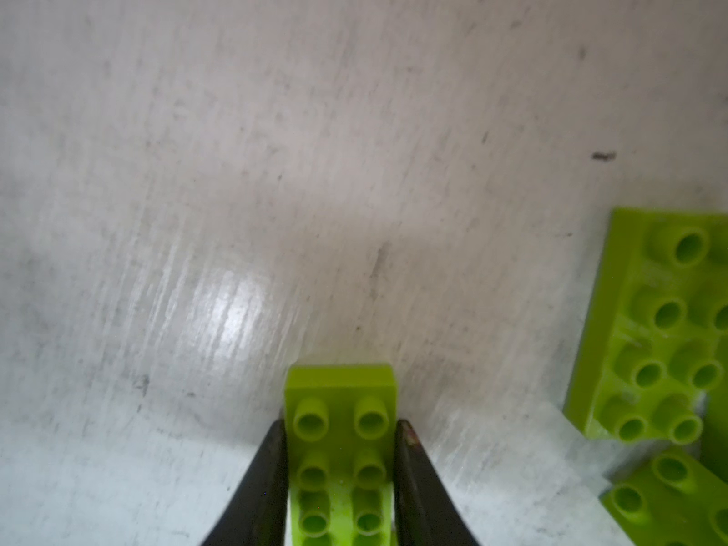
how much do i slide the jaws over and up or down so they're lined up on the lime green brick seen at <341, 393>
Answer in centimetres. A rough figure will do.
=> 0 cm to the left, 2 cm up
